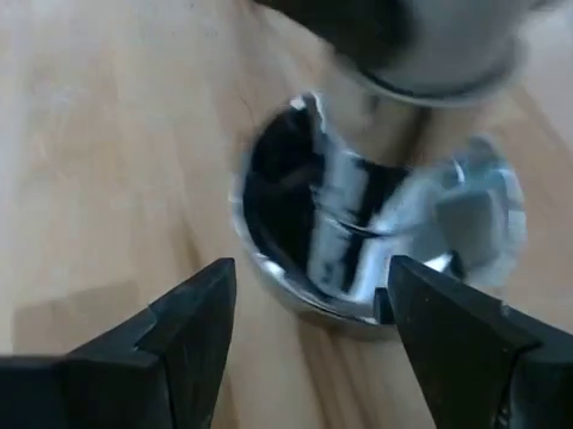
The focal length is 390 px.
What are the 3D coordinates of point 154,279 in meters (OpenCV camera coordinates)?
(-0.047, 0.023, 0.138)

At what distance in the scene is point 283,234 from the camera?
0.131 m

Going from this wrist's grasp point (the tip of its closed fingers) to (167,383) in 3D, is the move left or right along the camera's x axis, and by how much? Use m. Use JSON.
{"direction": "left", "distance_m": 0.026}

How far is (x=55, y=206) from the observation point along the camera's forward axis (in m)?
0.155

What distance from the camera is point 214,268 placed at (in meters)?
0.097

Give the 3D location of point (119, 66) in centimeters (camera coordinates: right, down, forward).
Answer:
(-8.5, -7.6, 19.7)

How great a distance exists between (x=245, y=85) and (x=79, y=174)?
0.085 metres

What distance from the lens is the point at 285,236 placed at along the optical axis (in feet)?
0.428

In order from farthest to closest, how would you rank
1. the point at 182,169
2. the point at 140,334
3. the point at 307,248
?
the point at 182,169, the point at 307,248, the point at 140,334

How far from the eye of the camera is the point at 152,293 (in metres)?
0.135

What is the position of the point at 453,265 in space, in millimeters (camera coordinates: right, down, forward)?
(55, 17, 131)

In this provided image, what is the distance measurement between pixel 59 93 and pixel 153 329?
0.560ft

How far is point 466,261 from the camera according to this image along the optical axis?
0.430ft

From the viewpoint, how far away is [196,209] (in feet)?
0.500

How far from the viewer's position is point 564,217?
0.147m

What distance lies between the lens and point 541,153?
16.3cm

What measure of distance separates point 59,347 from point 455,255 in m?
0.135

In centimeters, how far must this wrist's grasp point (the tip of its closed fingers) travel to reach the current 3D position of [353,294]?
2.0

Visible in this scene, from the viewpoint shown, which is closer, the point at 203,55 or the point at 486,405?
the point at 486,405

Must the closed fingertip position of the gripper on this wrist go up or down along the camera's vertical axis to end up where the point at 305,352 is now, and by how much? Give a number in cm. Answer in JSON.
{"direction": "down", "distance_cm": 2.5}

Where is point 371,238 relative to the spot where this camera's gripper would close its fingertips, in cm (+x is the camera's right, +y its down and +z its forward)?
(2.0, -1.1, 2.1)

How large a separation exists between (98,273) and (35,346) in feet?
0.098

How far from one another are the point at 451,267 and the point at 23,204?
0.165m

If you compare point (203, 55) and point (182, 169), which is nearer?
point (182, 169)

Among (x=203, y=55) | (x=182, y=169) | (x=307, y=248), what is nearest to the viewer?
(x=307, y=248)

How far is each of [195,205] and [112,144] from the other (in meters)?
0.052

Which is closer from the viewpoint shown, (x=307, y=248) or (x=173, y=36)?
(x=307, y=248)
